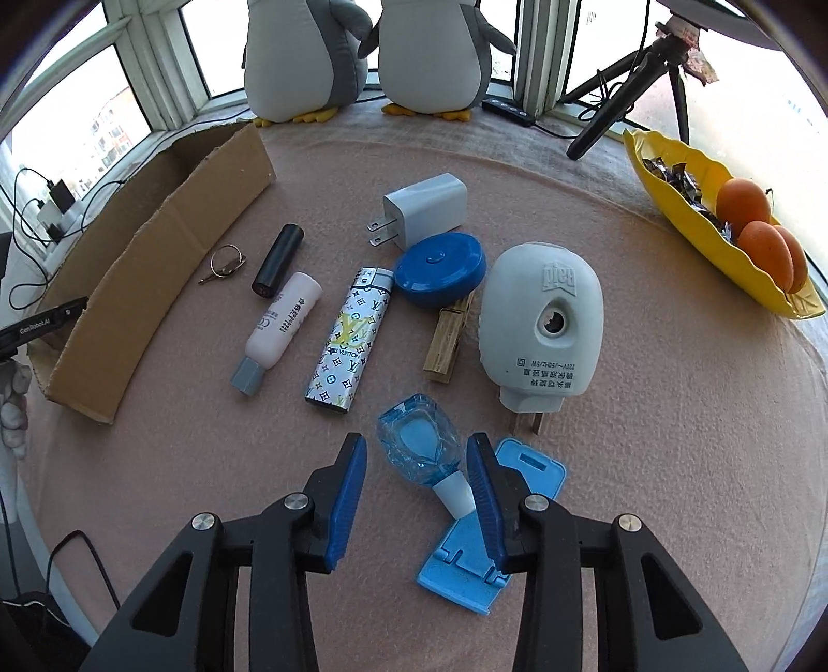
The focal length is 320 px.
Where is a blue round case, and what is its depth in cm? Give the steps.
Position in the image: (440, 269)
Edge pixels: (401, 294), (481, 245)
Apparent size = √((481 - 401)² + (294 - 245)²) = 94 px
Physical size ≈ 4.9 cm
Distance = focal length × physical size / apparent size = 320 × 4.9 / 94 = 16.7 cm
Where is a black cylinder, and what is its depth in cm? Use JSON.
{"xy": [277, 254], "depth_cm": 17.9}
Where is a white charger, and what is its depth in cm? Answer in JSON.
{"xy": [430, 210], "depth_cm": 16.8}
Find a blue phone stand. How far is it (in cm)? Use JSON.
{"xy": [540, 476], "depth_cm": 12.8}
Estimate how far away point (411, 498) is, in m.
0.133
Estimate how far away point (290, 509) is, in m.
0.072
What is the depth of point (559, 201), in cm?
21.0
